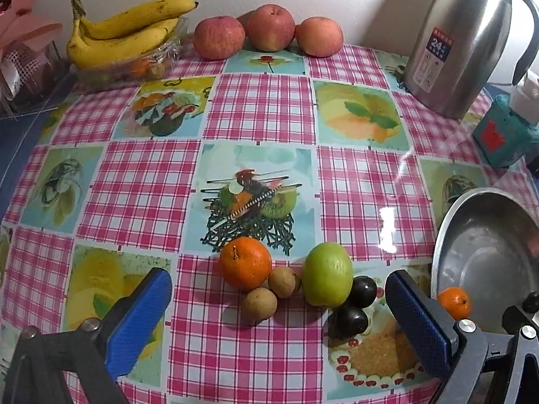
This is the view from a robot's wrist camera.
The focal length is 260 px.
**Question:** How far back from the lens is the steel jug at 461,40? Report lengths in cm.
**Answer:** 22.0 cm

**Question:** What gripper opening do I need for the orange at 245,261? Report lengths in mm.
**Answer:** 38 mm

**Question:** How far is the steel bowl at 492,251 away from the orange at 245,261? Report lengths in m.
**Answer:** 0.275 m

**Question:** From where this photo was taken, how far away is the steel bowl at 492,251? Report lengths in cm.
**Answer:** 21.5 cm

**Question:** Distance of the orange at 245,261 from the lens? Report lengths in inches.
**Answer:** 6.9 in

